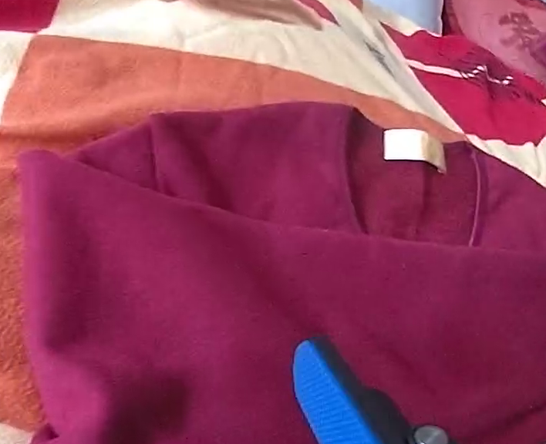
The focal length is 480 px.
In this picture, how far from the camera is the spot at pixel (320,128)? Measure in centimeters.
26.4 centimeters.

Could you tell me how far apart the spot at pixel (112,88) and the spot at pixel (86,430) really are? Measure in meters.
0.189 meters.

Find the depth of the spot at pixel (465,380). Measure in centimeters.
24.3 centimeters.

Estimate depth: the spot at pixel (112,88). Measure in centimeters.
25.1 centimeters.

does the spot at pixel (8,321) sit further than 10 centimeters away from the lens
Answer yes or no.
Yes.

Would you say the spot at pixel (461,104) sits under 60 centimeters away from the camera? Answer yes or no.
Yes.

